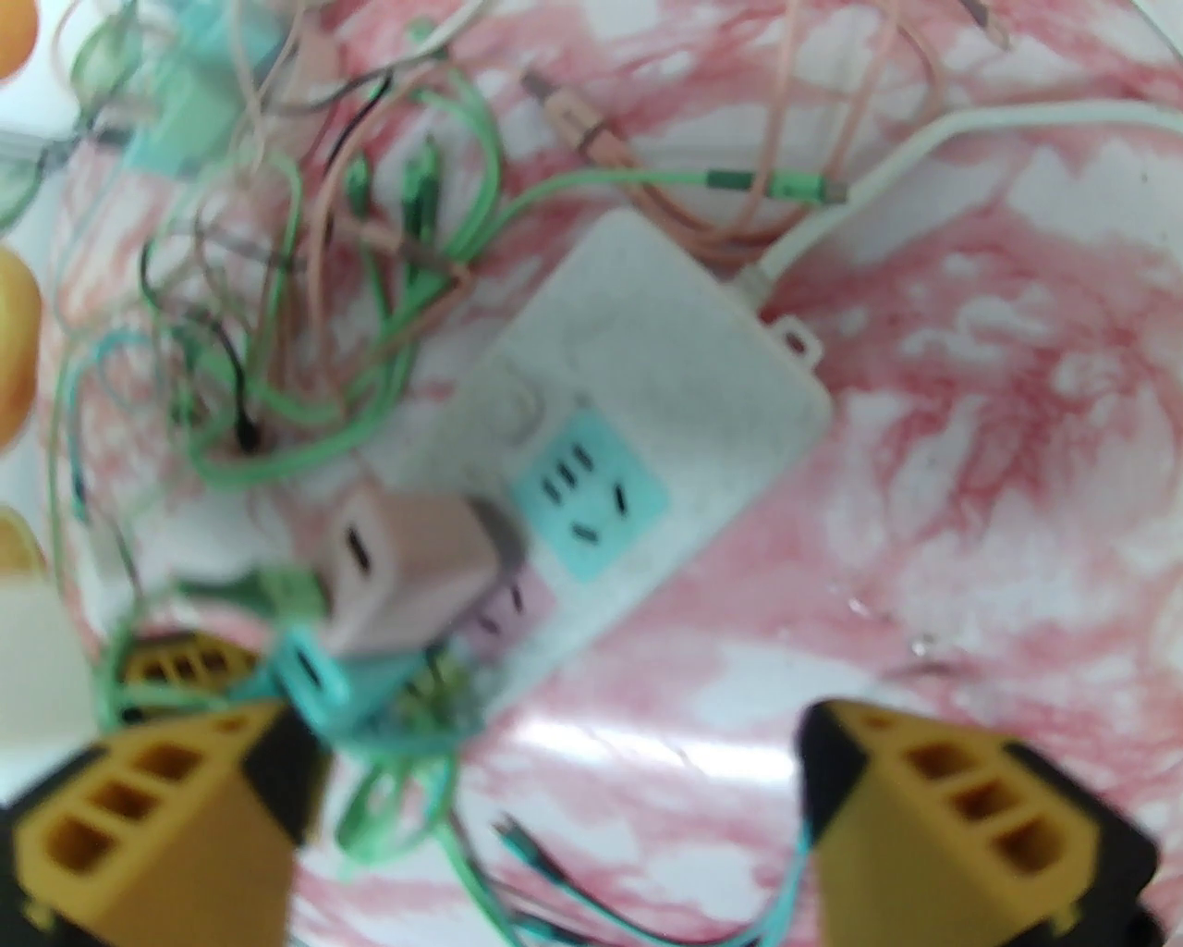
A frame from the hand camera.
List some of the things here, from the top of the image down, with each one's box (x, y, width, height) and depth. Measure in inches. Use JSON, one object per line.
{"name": "pink cable", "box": [586, 0, 360, 266], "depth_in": 6.5}
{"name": "green cable", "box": [140, 69, 681, 420], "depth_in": 8.9}
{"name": "teal cable", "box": [48, 164, 74, 174], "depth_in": 16.4}
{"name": "white power strip", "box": [395, 211, 437, 505], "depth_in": 5.9}
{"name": "black cable", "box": [184, 308, 78, 147], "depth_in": 9.9}
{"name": "teal cable", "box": [67, 329, 86, 190], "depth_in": 13.8}
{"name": "pink charger", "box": [317, 484, 207, 174], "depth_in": 5.0}
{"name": "green cable", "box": [93, 566, 235, 166], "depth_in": 4.9}
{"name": "teal cable", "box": [496, 819, 315, 128], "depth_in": 6.2}
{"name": "green cable", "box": [434, 820, 91, 127], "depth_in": 8.3}

